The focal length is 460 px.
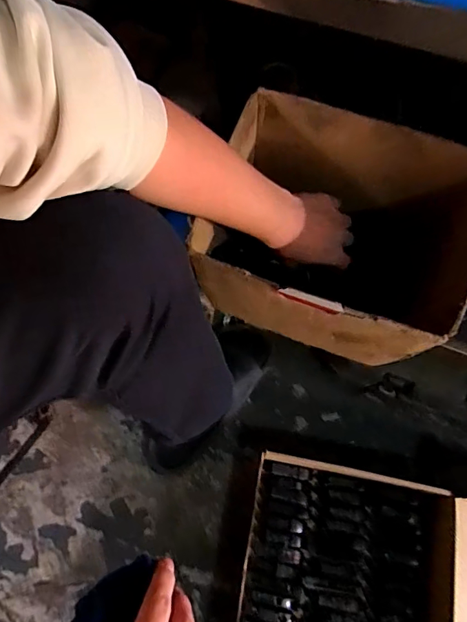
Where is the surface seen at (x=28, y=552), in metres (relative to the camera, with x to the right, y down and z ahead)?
(-0.312, 0.367, 0.666)

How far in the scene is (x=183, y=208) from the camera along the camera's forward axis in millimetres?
381

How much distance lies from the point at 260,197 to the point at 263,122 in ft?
0.46

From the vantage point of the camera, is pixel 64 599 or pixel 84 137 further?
pixel 64 599

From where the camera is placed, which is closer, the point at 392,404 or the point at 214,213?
the point at 214,213

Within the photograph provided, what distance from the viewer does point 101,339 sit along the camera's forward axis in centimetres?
30.3

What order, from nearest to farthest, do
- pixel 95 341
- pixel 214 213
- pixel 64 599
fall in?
pixel 95 341 < pixel 214 213 < pixel 64 599

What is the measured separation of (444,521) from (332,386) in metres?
0.25

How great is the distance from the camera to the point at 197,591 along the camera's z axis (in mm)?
676

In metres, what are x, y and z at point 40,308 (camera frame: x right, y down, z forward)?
(-0.122, -0.001, 0.280)

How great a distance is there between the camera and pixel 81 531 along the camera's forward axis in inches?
27.02

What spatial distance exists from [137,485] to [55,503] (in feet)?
0.44

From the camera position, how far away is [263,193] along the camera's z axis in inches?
16.50

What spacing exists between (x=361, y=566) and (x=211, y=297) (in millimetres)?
467

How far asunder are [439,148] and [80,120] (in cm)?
36.4

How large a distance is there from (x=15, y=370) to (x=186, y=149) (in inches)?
7.99

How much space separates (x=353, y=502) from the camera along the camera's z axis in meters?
0.71

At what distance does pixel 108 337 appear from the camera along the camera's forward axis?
304 mm

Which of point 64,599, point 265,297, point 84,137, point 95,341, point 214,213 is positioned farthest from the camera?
point 64,599

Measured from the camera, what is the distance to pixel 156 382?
580 millimetres

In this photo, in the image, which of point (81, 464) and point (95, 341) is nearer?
point (95, 341)

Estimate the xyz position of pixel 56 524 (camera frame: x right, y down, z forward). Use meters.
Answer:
(-0.275, 0.332, 0.687)

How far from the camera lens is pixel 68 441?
2.443 feet
